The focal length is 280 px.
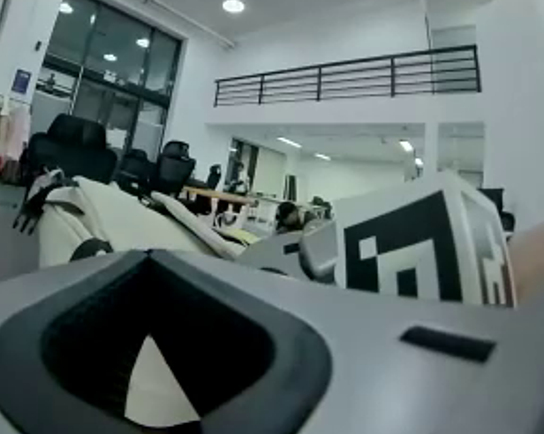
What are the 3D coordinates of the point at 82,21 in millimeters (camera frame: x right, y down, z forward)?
(-3737, -3988, 4009)

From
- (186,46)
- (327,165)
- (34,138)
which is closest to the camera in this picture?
(34,138)

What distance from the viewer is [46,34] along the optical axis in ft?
10.926

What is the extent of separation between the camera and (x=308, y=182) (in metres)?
8.342

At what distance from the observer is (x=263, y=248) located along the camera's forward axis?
8.78 inches

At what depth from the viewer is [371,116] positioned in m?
5.298

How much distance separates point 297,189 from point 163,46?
537.4 centimetres

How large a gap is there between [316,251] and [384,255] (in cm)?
4.4

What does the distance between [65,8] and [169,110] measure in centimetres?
351.5

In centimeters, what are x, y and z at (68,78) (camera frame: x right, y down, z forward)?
(-395.0, -263.9, 419.6)

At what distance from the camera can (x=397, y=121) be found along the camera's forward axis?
16.648 ft

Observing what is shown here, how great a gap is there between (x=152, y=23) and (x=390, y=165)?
6.787 metres

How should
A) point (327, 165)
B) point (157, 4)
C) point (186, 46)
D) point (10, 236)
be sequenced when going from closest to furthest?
point (10, 236), point (157, 4), point (186, 46), point (327, 165)

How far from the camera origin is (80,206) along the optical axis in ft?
1.000

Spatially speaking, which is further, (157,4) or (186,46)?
(186,46)

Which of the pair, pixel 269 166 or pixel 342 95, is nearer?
pixel 342 95

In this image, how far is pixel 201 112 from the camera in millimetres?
6843

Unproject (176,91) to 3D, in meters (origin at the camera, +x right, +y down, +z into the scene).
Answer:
(-2.159, -2.977, 6.165)

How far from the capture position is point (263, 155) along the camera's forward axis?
828.0cm

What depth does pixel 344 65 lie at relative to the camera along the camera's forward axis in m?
5.540

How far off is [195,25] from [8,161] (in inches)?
212.20

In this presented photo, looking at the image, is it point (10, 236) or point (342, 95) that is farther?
point (342, 95)

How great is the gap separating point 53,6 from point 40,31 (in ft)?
2.084
